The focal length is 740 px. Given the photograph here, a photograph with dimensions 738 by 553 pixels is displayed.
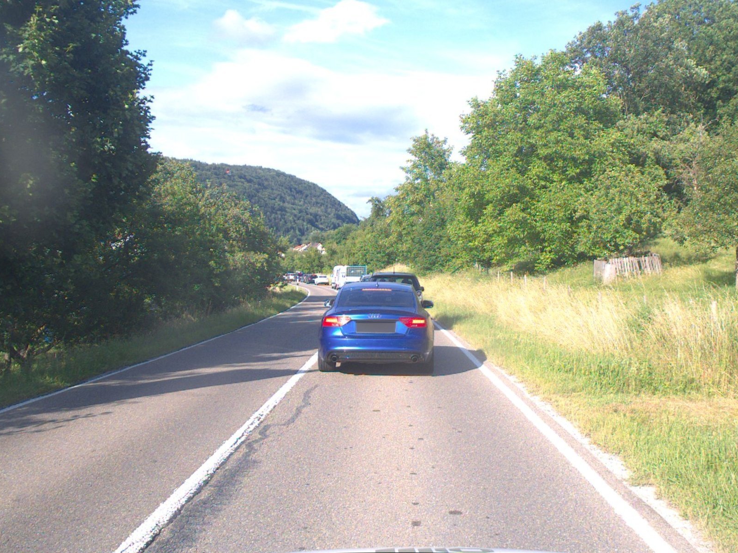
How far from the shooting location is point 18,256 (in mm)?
11631

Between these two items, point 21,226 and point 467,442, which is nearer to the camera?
point 467,442

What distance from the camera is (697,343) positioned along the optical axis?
35.5ft

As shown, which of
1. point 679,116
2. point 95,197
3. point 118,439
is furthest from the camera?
point 679,116

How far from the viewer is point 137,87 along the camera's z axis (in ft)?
47.0

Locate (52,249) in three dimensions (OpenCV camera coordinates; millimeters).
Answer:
(-6081, -503, 14531)

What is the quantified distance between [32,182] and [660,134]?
45.9 meters

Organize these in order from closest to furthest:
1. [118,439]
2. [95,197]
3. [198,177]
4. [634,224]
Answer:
[118,439], [95,197], [634,224], [198,177]

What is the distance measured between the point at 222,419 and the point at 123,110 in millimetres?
7435

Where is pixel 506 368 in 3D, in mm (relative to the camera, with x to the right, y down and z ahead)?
(2303, 1477, 12415)

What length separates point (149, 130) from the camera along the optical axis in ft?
44.2

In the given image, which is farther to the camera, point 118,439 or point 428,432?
point 428,432

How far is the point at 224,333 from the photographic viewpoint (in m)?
20.0

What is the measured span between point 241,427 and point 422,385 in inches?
143

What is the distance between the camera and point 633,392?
1018 centimetres

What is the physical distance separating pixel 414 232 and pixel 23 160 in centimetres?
6059

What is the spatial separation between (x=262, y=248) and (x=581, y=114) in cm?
1938

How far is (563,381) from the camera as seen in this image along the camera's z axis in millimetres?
10182

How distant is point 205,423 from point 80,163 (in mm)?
8033

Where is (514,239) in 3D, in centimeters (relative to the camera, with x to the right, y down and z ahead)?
(762, -185, 3861)

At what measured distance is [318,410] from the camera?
8.33 meters

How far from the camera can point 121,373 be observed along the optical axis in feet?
38.3

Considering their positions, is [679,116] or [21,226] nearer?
[21,226]
